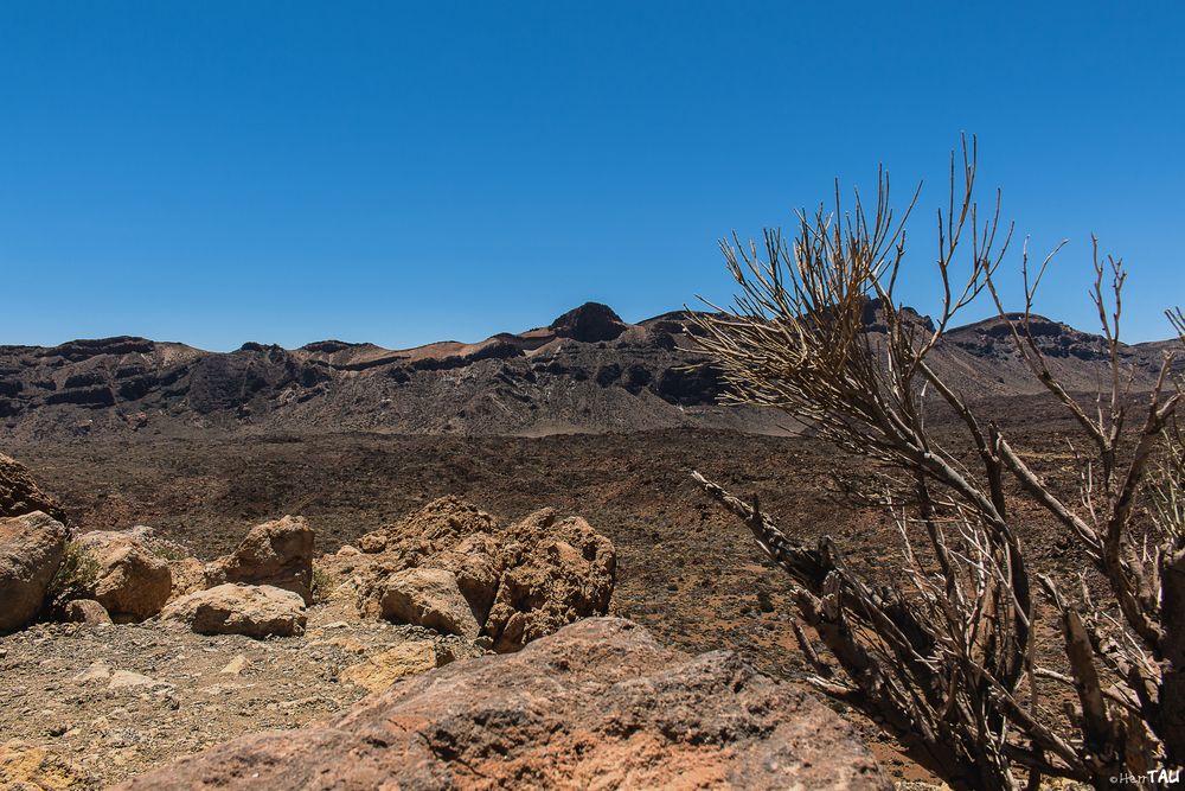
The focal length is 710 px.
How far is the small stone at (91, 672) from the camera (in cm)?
527.0
